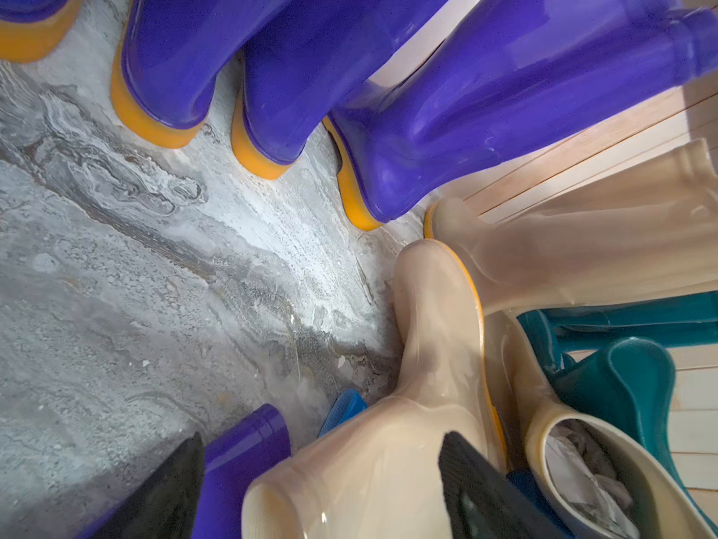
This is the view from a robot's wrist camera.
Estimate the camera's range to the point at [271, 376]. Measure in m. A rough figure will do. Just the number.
0.21

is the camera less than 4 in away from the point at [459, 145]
Nope.

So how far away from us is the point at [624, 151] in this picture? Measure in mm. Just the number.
587

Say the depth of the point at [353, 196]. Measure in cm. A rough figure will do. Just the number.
34

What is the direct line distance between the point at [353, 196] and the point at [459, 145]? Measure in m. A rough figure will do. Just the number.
0.11

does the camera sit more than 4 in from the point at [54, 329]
Yep.

